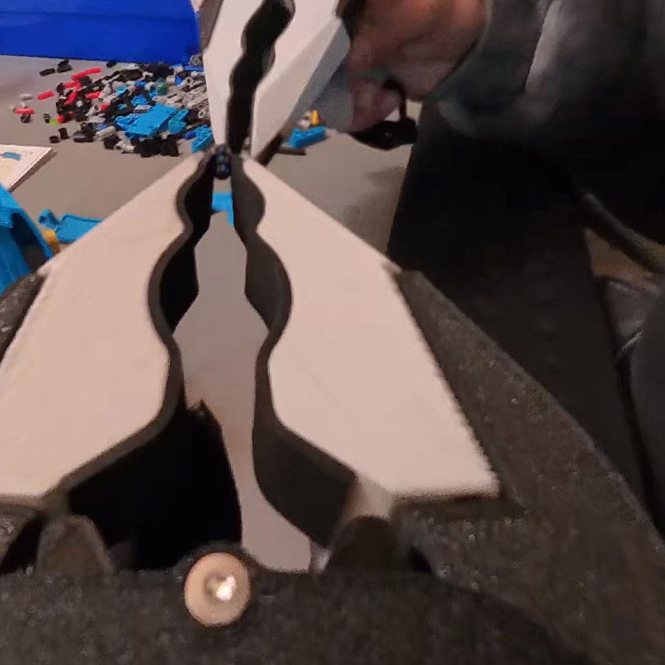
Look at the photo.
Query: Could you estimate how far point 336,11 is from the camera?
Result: 204 mm
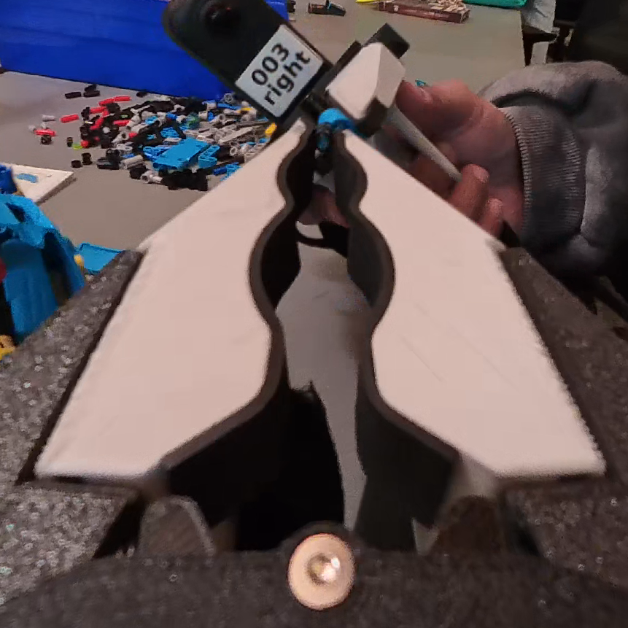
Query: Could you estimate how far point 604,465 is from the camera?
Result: 68 mm
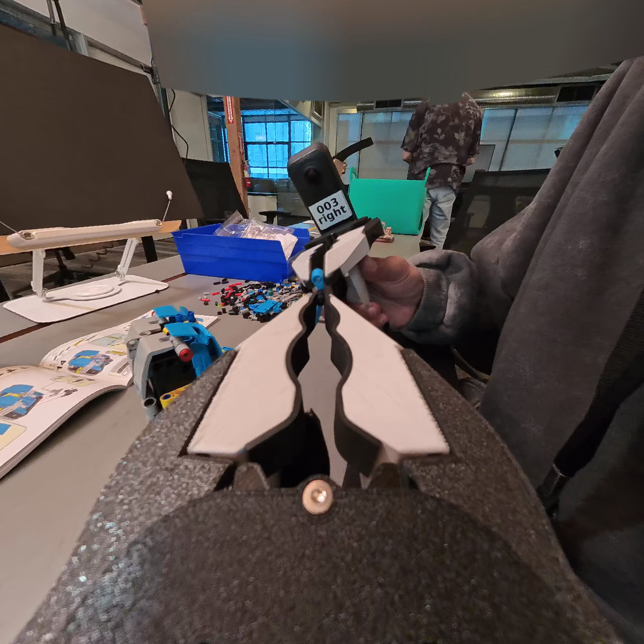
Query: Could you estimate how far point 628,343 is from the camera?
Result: 144 mm
